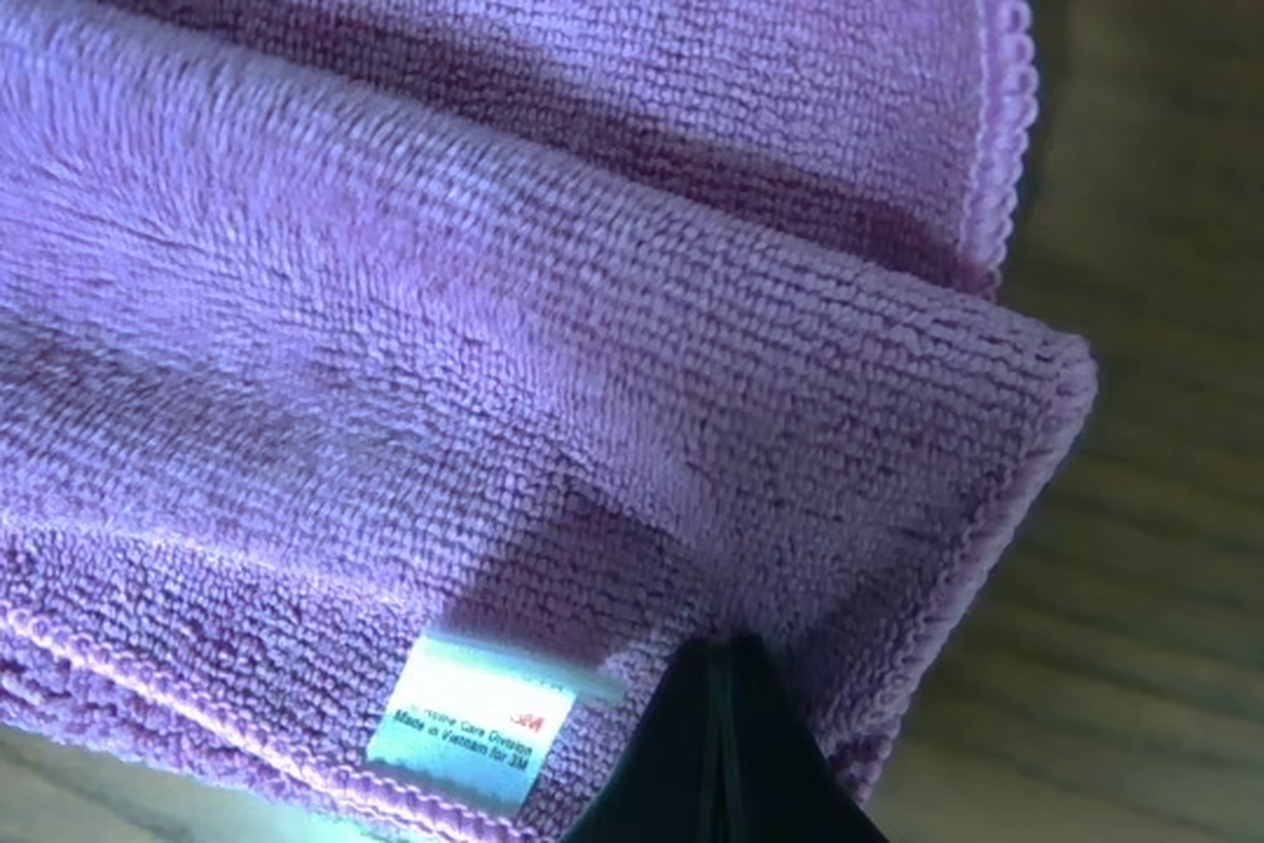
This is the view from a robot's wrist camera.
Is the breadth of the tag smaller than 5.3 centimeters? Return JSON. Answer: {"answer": true}
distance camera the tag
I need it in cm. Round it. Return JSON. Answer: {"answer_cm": 10}
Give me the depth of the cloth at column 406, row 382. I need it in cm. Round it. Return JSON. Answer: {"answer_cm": 10}
